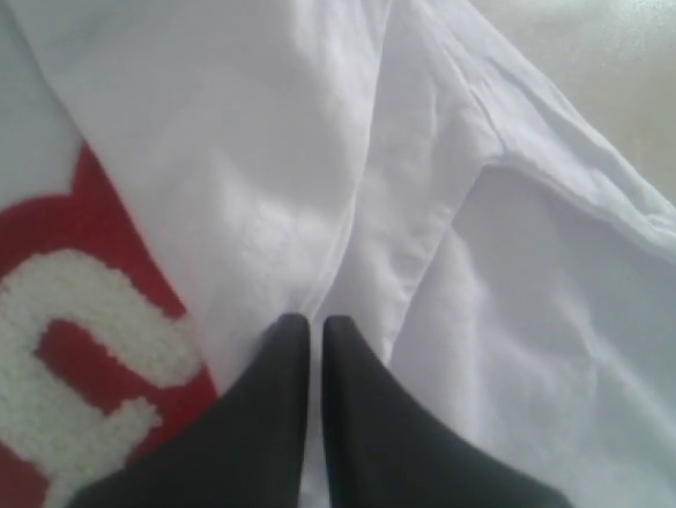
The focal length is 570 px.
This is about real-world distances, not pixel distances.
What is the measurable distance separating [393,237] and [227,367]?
0.194ft

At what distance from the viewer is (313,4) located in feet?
0.518

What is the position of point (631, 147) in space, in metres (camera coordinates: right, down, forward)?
(0.123, -0.045, 0.241)

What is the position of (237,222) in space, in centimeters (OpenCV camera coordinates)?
(-2.4, -0.8, 13.6)

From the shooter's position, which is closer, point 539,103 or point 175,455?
point 175,455

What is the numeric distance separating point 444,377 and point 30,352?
0.340 ft

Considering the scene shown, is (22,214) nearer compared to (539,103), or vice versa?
(22,214)

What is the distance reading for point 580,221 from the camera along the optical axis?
0.676 ft

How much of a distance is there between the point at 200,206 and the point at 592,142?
148 mm

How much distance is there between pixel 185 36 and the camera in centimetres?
14.1

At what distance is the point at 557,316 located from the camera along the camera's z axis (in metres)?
0.192

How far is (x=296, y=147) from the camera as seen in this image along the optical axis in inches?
5.98

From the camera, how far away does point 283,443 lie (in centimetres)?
7.1

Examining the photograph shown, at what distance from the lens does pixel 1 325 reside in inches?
4.48

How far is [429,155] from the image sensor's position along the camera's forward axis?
0.176m

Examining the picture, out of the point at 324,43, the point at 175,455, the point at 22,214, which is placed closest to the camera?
the point at 175,455

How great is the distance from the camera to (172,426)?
4.98 inches

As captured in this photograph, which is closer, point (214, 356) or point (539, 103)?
point (214, 356)

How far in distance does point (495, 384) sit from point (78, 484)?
11.6cm

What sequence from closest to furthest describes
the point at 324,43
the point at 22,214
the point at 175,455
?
the point at 175,455, the point at 22,214, the point at 324,43

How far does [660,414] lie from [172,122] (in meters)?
0.196

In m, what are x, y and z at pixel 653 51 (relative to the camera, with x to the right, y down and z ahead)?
(0.146, -0.094, 0.264)

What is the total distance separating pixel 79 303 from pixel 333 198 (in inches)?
2.67
